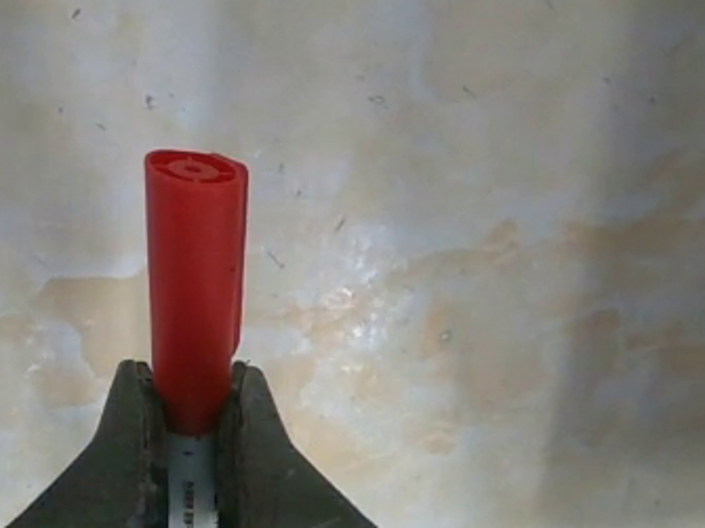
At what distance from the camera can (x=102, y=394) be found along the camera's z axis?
0.617ft

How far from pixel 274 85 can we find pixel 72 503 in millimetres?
104

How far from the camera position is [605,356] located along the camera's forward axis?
0.739 feet

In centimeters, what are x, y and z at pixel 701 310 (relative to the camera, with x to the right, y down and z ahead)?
(8.0, 1.1, 22.8)

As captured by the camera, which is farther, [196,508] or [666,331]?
[666,331]

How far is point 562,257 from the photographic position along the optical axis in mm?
210

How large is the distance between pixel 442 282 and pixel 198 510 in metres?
0.087

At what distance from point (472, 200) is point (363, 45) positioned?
4.2 cm

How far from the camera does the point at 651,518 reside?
0.251 metres

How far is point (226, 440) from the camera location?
0.123 metres

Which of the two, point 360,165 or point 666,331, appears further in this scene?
point 666,331

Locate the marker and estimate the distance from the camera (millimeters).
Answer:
(196, 272), 112 millimeters

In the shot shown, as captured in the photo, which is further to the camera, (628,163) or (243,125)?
(628,163)

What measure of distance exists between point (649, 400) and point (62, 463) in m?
0.141

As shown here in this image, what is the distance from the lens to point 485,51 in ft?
0.608

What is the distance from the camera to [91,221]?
173 mm

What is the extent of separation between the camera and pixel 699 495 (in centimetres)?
25.3

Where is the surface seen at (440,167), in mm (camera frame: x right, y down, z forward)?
(17, -20, 192)
